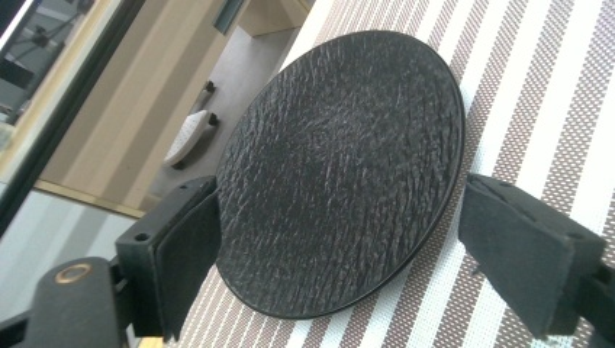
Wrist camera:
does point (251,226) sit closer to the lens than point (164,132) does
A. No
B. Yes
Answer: B.
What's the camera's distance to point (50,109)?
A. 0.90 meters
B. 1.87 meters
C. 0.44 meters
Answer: A.
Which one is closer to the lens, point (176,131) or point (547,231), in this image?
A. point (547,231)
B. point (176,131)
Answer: A.
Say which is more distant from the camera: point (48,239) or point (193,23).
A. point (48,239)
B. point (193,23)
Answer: B.
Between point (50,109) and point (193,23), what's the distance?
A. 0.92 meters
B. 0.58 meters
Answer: B.
